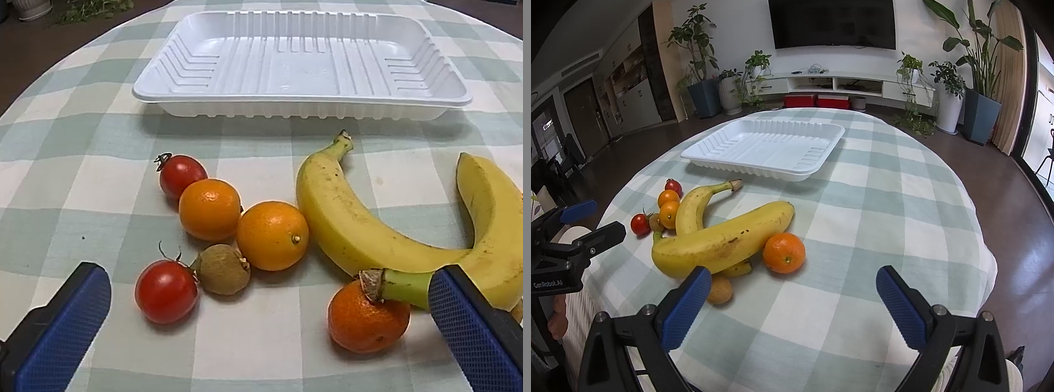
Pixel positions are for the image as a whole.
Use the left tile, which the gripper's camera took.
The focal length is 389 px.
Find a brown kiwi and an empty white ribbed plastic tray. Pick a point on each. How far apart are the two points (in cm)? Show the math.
Brown kiwi: at (222, 269), depth ~ 20.5 cm
Empty white ribbed plastic tray: at (302, 110), depth ~ 32.1 cm
Gap in the image plane ~ 11.4 cm
Depth gap = 32.1 - 20.5 = 11.6 cm
Distance = sqrt(gap in the image plane**2 + depth gap**2) = sqrt(11.4**2 + 11.6**2) = 16.3 cm
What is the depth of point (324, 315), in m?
0.201
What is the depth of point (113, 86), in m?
0.385
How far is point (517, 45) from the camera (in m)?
0.467
